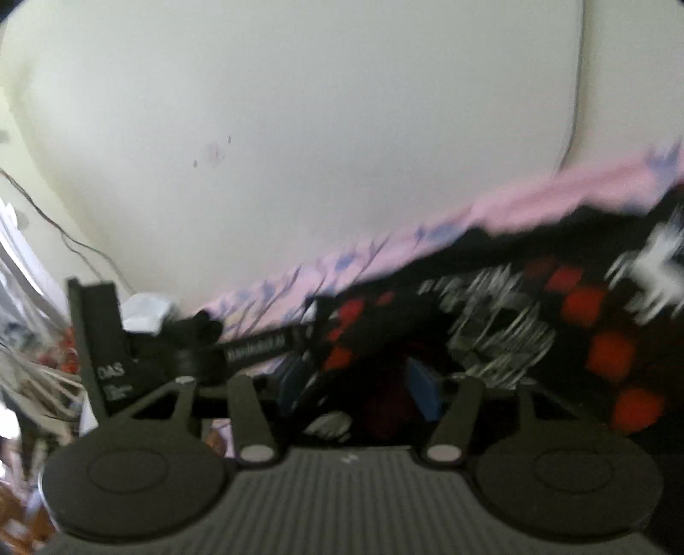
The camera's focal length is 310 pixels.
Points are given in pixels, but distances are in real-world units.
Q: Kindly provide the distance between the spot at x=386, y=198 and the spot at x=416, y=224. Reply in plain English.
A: Estimated: 4.3 cm.
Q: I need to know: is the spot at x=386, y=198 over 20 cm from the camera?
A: yes
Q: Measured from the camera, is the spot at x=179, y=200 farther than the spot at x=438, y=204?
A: yes
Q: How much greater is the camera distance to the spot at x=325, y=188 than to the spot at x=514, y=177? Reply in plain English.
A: Around 8.2 cm deeper.
